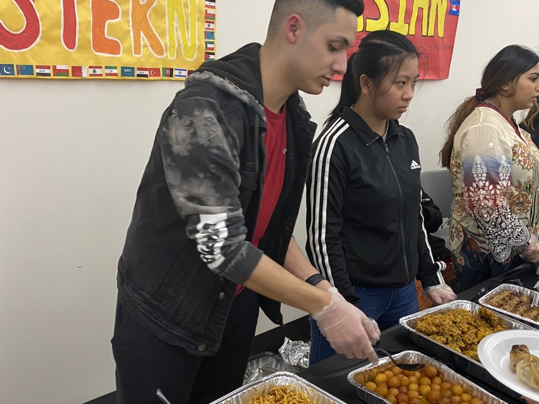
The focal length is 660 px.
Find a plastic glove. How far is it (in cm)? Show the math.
Location: (347, 328)
Edge pixels: (327, 305), (377, 361)
Size in pixels = sqrt((377 - 327)**2 + (361 - 305)**2) = 75 px
Physical size ~ 13.6 cm
Distance = focal length * physical size / size in pixels = 660 * 13.6 / 75 = 119.7 cm
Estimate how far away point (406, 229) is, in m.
1.684
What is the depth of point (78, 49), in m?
1.698
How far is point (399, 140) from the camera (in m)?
1.690
